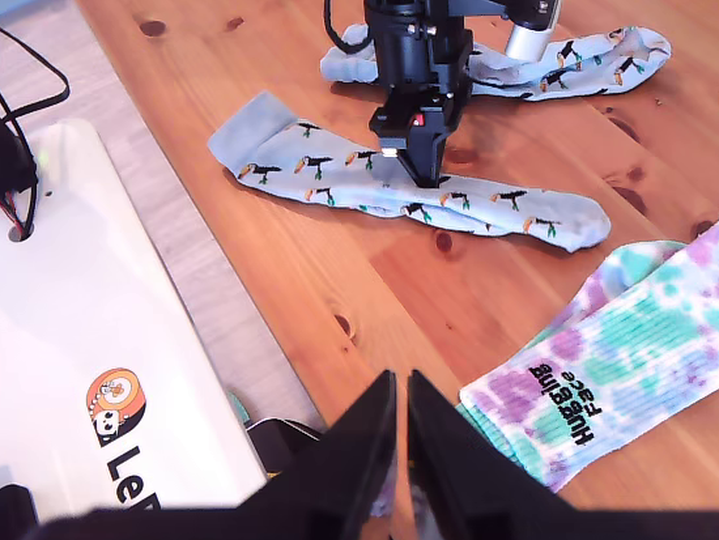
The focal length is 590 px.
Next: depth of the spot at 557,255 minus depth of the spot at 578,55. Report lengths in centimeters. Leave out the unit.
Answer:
-6.4
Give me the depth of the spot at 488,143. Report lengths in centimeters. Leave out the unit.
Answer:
48.1
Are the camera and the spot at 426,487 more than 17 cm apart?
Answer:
No
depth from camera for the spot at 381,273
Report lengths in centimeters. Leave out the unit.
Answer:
43.3
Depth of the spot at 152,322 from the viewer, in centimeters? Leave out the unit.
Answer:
41.9
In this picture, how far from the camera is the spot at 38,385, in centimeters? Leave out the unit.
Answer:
40.3
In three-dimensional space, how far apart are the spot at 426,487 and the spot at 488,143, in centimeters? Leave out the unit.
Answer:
41.8
